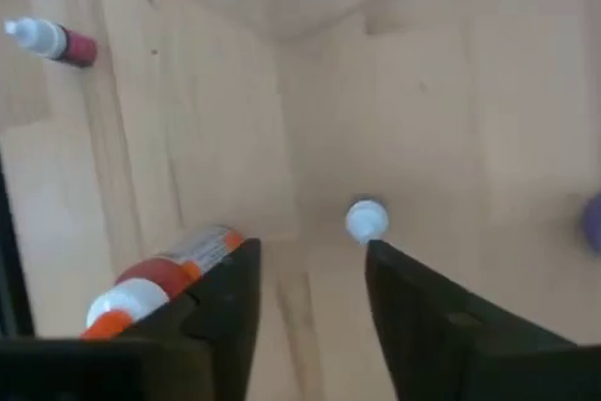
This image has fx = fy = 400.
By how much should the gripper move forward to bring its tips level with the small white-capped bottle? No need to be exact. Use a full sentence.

Looking down the gripper's axis, the fingertips are behind the small white-capped bottle by 8 cm.

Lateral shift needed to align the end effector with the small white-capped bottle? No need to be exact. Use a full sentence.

The horizontal offset in the image from the tool tip to the small white-capped bottle is 3 cm right.

